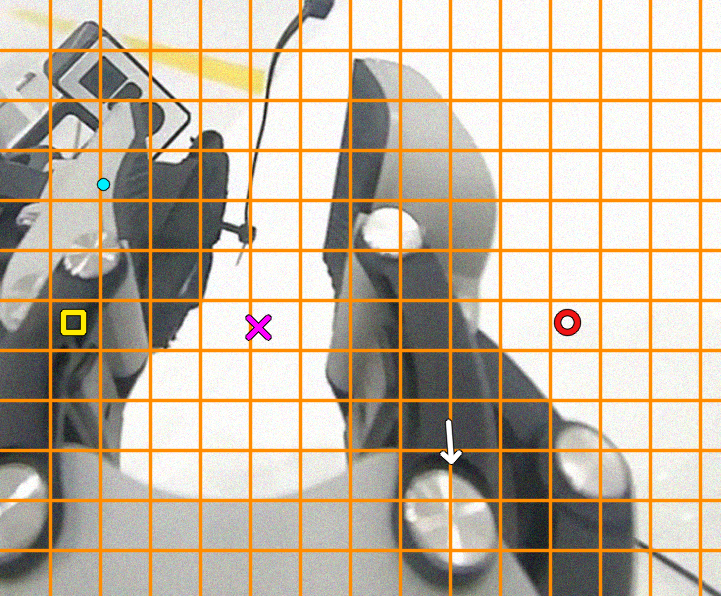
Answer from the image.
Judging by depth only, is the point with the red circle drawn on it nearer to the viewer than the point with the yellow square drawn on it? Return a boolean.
False

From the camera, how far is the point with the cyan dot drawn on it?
The z-distance from the camera to the point with the cyan dot drawn on it is 3.5 inches.

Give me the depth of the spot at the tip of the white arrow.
The depth of the spot at the tip of the white arrow is 2.9 inches.

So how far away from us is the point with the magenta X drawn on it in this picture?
The distance between the lens and the point with the magenta X drawn on it is 17.0 inches.

